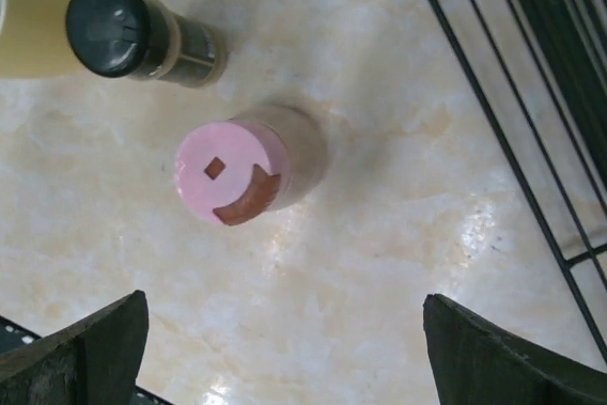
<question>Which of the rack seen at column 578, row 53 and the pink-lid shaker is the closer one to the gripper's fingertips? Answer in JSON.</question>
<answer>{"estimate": "pink-lid shaker"}</answer>
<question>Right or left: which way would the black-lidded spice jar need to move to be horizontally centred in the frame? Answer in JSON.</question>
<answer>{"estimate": "right"}</answer>
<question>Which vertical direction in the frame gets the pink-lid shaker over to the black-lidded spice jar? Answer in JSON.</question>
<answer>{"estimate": "up"}</answer>
